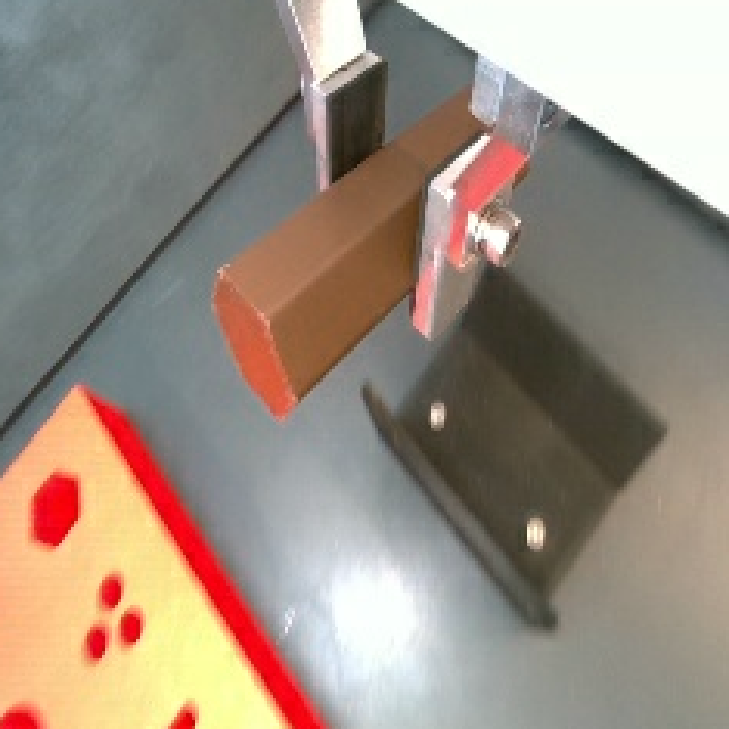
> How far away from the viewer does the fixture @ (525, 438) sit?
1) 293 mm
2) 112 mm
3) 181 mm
1
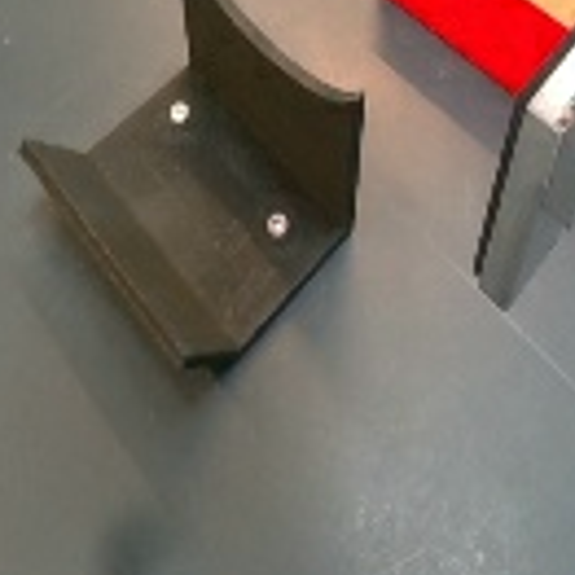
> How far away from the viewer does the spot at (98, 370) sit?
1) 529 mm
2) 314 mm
2
